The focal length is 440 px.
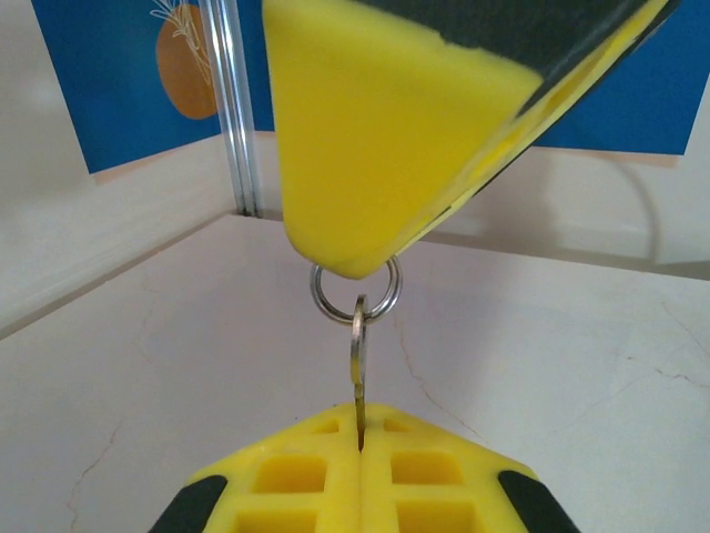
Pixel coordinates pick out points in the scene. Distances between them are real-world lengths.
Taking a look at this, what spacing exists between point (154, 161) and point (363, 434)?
65.1cm

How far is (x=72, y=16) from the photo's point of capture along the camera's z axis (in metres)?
0.501

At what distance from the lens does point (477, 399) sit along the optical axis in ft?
1.156

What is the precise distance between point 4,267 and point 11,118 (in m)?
0.159

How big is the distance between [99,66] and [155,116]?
3.83 inches

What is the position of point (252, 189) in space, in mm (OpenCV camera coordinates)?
(-186, -138, 788)

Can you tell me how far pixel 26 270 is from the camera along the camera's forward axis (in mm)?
489

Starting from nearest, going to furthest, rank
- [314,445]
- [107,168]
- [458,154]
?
[458,154], [314,445], [107,168]

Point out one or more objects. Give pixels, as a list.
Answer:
- key (357,355)

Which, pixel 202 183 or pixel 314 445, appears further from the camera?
pixel 202 183

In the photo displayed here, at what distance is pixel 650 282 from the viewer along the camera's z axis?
0.498m

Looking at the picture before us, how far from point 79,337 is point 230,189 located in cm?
40.0

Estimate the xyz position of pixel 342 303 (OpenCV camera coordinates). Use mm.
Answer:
(-15, 42, 487)

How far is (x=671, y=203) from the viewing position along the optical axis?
54.2 centimetres

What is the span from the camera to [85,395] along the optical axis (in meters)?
0.374

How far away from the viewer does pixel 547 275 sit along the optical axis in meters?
0.525

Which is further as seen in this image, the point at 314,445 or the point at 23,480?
the point at 23,480

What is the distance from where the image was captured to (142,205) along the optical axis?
2.030 feet
